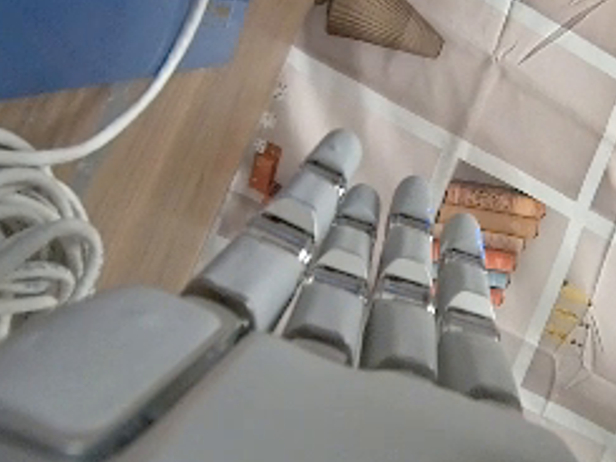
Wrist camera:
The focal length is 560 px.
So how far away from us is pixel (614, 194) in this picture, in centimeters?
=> 54.7 cm
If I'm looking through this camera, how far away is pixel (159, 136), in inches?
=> 15.2 in
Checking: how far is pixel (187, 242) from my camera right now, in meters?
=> 0.526 m
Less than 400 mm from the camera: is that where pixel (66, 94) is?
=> Yes
